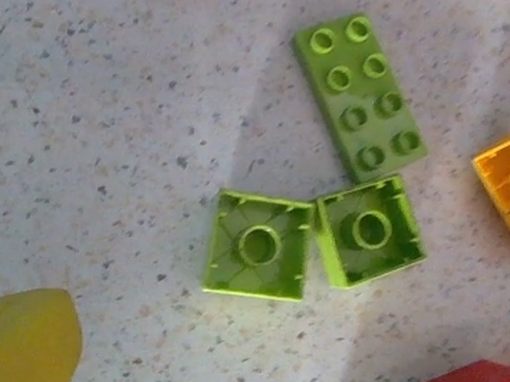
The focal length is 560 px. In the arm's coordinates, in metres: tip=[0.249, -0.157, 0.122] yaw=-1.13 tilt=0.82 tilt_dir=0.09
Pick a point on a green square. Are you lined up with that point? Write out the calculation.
Green square: at (259, 231)
Where the gripper would land if lowered vertically: (249, 301)
Error right in the image: about 0.003 m
Error up in the image: about 0.021 m
Image right, in the arm's axes = (cos(yaw), sin(yaw)) = (cos(-1.13), sin(-1.13)) = (0.427, -0.904)
Image up, in the arm's axes = (-sin(yaw), cos(yaw)) = (0.904, 0.427)
Move = error right * image right + error up * image up = 0.003 * (0.427, -0.904) + 0.021 * (0.904, 0.427) = (0.020, 0.006) m
New position = tip + move = (0.249, -0.157) + (0.020, 0.006) = (0.269, -0.151) m
Length of the move = sqrt(0.020^2 + 0.006^2) = 0.021 m
Lined up (within 0.02 m)? 0.021 >= 0.02, so no
